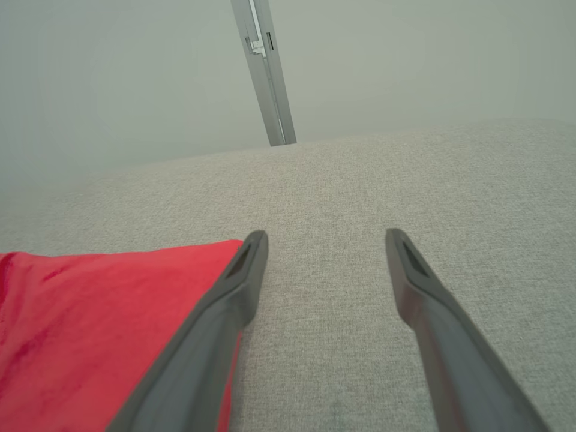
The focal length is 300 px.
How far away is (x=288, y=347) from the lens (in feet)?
0.614

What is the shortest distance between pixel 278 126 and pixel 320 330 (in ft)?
2.196

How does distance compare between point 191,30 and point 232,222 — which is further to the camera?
point 191,30

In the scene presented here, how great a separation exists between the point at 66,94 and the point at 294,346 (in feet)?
3.074

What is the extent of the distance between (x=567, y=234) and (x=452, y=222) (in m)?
0.084

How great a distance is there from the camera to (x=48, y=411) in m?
0.174

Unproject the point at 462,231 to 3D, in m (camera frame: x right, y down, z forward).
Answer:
(0.142, 0.013, 0.228)

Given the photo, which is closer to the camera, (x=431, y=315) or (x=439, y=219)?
(x=431, y=315)

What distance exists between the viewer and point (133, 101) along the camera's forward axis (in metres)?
0.789

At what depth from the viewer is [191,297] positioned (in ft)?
0.634

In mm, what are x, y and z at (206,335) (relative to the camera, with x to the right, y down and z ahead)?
(-19, 28, 71)

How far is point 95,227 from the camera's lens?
35.4 cm

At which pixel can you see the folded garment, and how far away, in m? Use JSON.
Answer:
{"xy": [69, 336], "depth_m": 0.196}

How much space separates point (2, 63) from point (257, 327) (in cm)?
102.6

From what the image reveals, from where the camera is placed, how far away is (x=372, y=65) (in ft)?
2.176

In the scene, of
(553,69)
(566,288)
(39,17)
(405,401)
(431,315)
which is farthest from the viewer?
(39,17)

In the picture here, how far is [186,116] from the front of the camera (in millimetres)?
791

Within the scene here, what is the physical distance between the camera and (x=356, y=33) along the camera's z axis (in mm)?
632
